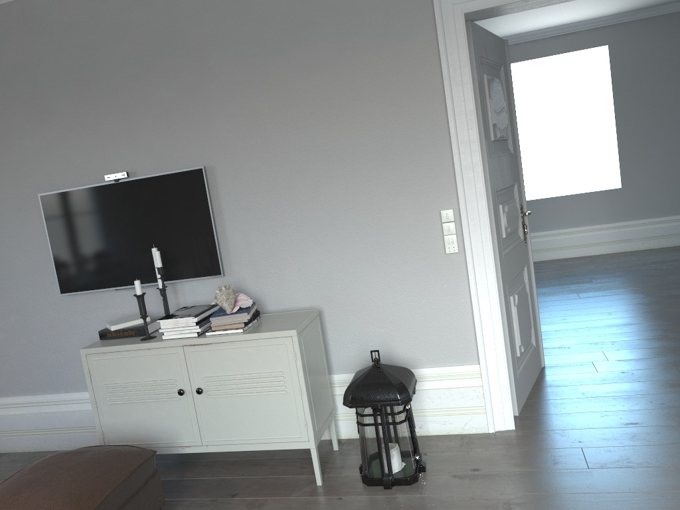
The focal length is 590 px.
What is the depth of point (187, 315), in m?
2.952
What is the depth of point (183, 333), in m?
2.966
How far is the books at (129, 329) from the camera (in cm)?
314.8
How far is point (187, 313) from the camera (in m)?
2.956
